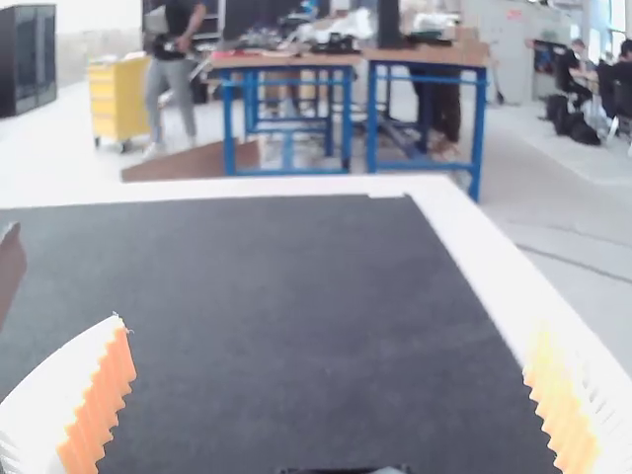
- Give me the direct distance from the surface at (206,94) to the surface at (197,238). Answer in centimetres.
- Around 620 centimeters, point to point.
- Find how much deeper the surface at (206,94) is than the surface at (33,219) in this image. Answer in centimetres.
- My estimate is 565 centimeters.
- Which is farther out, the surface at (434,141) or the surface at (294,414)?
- The surface at (434,141) is more distant.
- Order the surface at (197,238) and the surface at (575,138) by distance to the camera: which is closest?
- The surface at (197,238), I think.
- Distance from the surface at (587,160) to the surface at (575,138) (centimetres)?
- 101 centimeters
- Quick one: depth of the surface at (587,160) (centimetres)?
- 484 centimeters, roughly.
